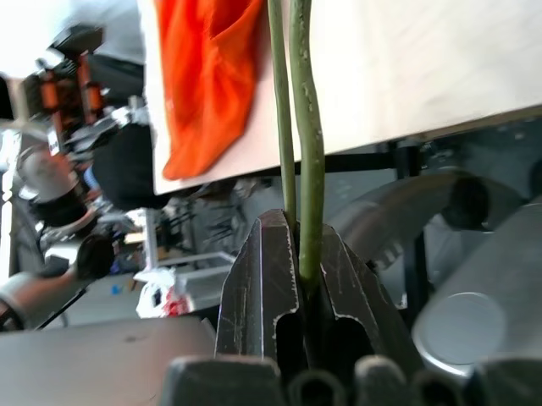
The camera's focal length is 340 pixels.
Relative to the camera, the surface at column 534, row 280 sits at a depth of 22 cm.
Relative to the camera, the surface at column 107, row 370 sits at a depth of 21 cm.
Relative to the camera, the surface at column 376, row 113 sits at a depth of 16 cm.
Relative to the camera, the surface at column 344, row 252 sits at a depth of 7 cm.
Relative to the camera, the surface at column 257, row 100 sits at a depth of 27 cm.
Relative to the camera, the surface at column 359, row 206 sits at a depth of 46 cm.
